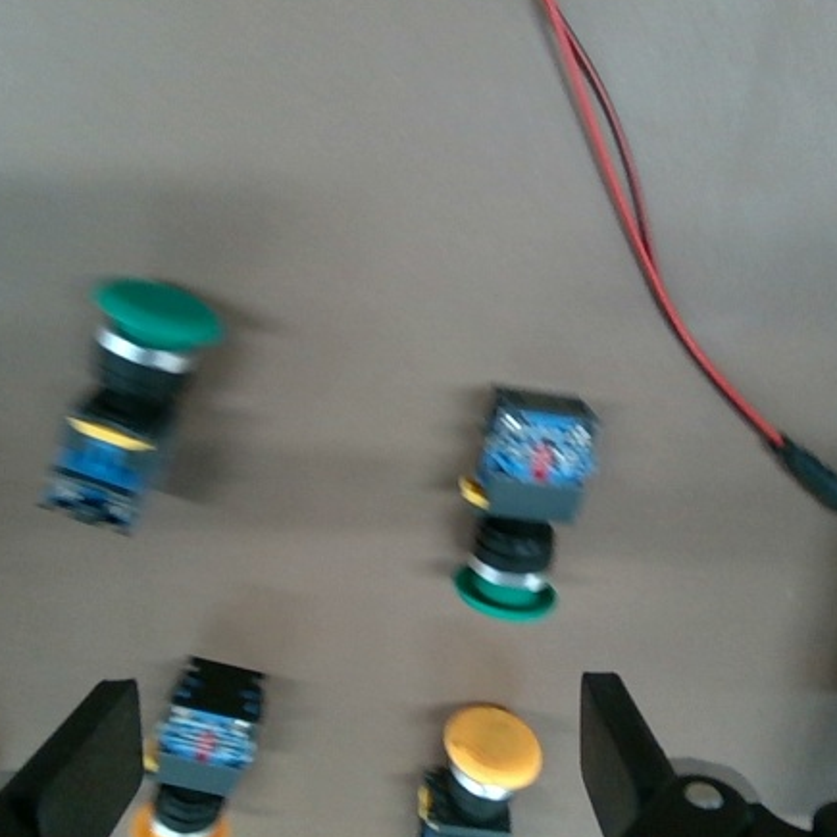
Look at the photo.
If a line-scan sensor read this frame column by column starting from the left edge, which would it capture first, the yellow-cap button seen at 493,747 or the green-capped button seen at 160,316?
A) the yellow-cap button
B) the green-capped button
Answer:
B
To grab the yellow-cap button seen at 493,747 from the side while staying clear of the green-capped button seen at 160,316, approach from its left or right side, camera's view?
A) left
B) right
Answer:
B
